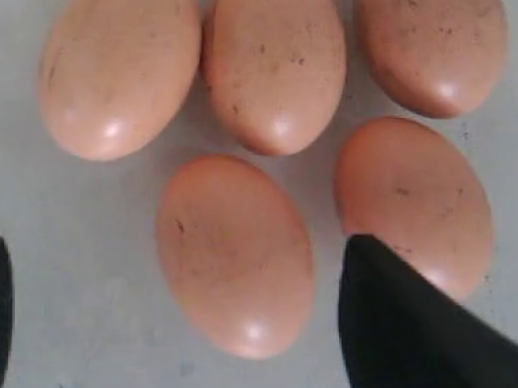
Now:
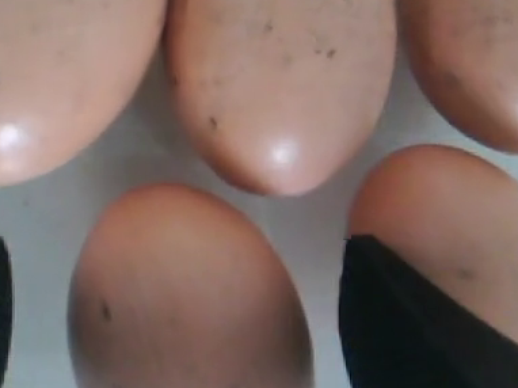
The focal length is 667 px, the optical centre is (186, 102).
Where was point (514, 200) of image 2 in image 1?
[437, 146]
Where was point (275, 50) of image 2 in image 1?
[268, 63]
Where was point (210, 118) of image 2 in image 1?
[233, 107]
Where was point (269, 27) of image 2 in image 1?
[263, 49]
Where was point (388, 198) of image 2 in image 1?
[355, 153]
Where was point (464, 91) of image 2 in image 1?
[396, 79]
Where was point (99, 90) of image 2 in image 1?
[167, 95]
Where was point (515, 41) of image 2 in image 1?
[422, 43]
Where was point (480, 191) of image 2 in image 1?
[413, 142]
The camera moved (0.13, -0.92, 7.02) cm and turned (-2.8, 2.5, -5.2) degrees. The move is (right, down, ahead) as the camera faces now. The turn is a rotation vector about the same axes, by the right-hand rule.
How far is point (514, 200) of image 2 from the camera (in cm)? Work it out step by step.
Match in image 1: (437, 146)
Lens distortion: small
Corrected for the turn = (437, 146) rotated by (2.8, -2.5, 5.2) degrees = (400, 134)
Shift in x = 400 − 514 = -114 px
Pixels from centre = 400 − 186 = 214 px
Depth = (focal length × move right − pixels from centre × move ahead) / shift = (667 × 0.13 − 214 × 7.02) / (-114) = (86.71 − 1502.28) / (-114) = -1415.57 / (-114) = 12.4 cm
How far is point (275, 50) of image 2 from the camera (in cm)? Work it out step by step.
Match in image 1: (268, 63)
Lens distortion: small
Corrected for the turn = (268, 63) rotated by (2.8, -2.5, 5.2) degrees = (244, 37)
Shift in x = 244 − 275 = -31 px
Pixels from centre = 244 − 186 = 58 px
Depth = (focal length × move right − pixels from centre × move ahead) / shift = (667 × 0.13 − 58 × 7.02) / (-31) = (86.71 − 407.16) / (-31) = -320.45 / (-31) = 10.3 cm
